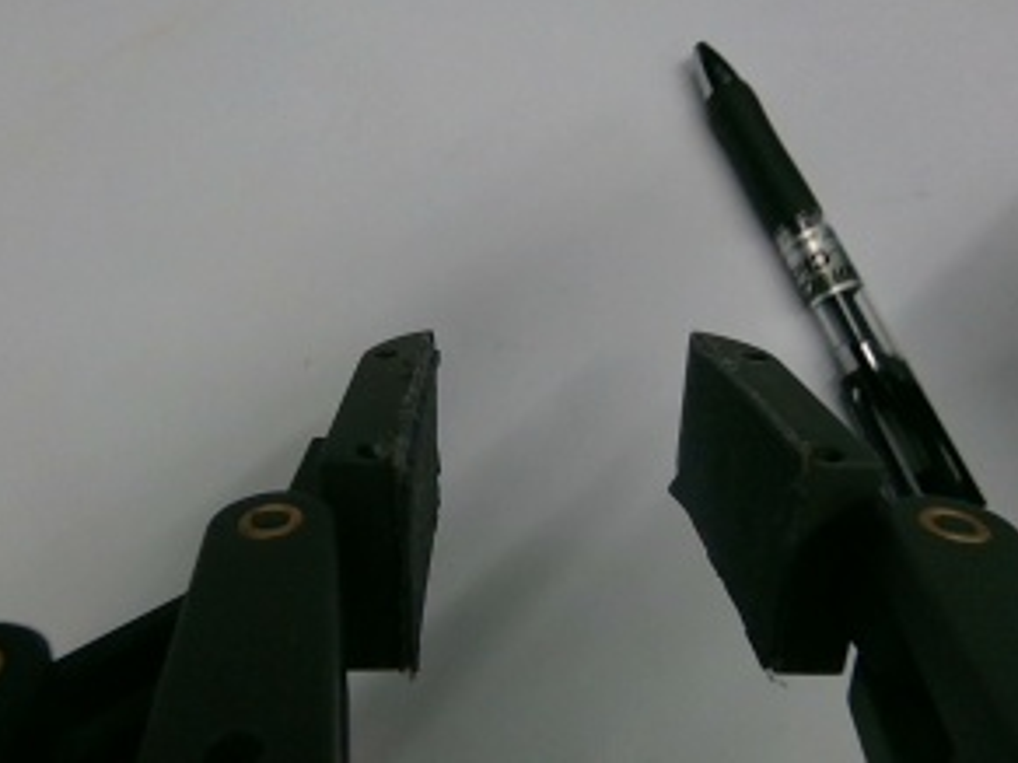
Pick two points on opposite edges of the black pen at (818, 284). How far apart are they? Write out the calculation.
Physical span ≈ 1.1 cm
Edge pixels: (801, 295), (850, 267)
Apparent span = sqrt((850 - 801)^2 + (295 - 267)^2) = 56 px
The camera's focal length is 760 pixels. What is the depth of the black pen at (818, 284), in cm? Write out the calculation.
Depth = focal length * physical span / apparent span = 760 * 1.1 / 56 = 14.9 cm
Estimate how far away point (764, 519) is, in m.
0.078
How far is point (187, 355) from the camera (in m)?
0.158
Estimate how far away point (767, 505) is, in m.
0.078
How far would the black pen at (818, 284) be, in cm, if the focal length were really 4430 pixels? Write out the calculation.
Depth = focal length * physical span / apparent span = 4430 * 1.1 / 56 = 87.0 cm
